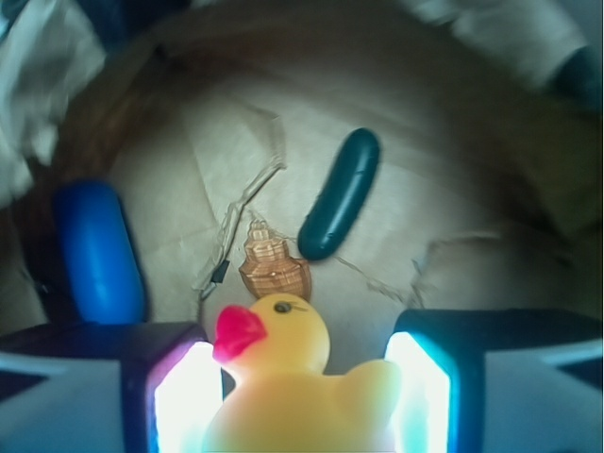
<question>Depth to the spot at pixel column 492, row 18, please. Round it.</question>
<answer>9 cm</answer>
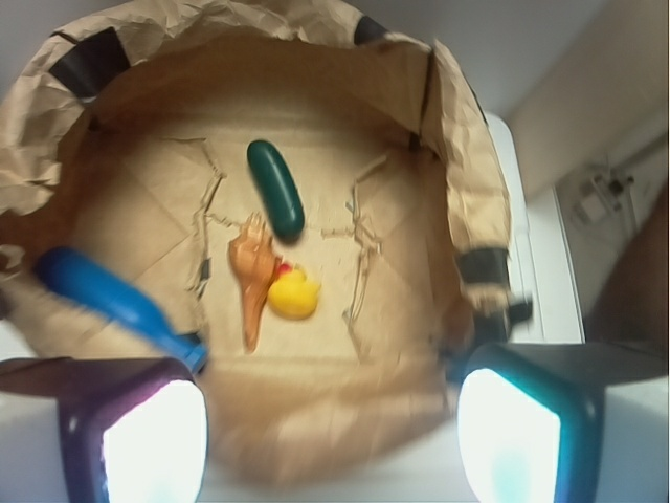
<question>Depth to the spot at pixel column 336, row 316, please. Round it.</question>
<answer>23 cm</answer>
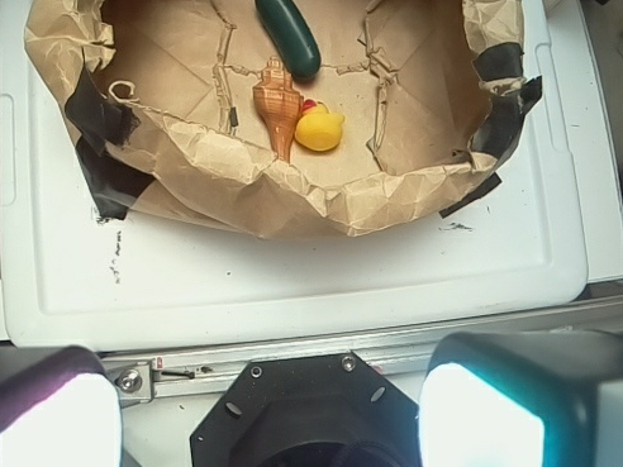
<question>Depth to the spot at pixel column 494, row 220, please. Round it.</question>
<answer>31 cm</answer>
